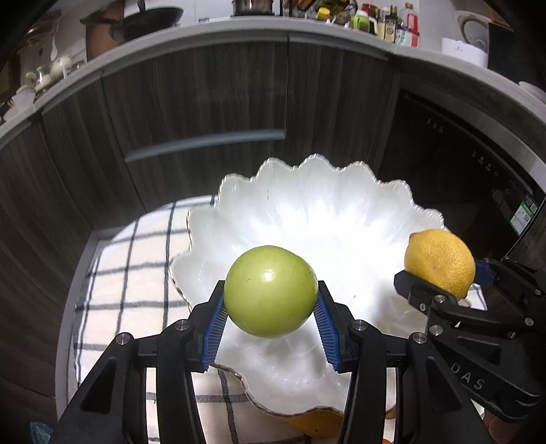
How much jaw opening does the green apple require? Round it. 0.04 m
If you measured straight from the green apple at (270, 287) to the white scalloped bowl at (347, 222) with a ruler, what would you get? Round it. 0.21 m
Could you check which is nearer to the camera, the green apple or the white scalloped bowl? the green apple
